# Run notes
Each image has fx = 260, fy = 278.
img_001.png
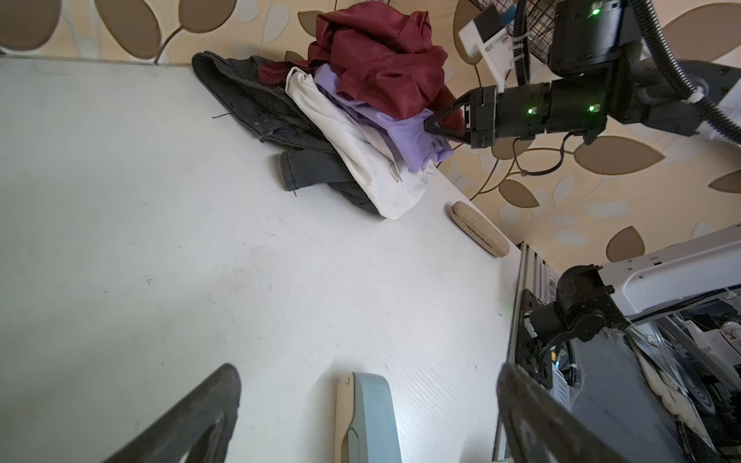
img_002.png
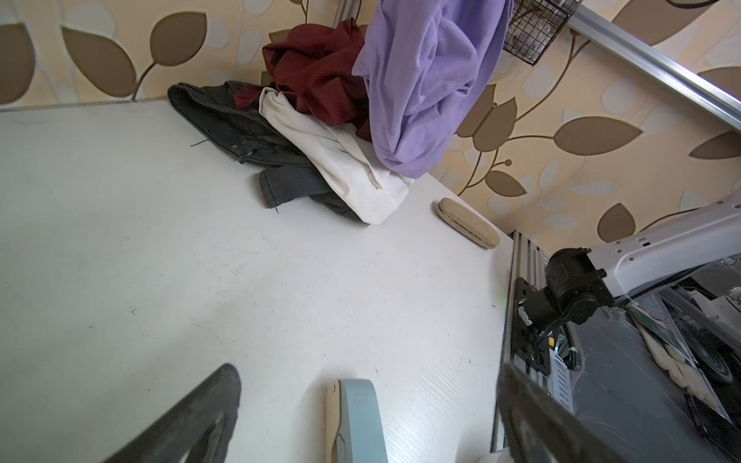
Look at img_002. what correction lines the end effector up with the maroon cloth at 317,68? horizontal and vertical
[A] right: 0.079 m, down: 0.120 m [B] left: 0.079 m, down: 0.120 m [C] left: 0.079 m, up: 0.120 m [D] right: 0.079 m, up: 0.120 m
[C]
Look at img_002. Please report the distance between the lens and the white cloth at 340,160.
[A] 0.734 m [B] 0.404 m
[B]
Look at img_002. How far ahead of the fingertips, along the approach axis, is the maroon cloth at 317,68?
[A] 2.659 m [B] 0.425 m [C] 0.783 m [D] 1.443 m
[B]
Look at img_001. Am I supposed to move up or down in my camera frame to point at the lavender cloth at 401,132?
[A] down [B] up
[B]
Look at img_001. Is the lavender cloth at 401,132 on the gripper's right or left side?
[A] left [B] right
[B]
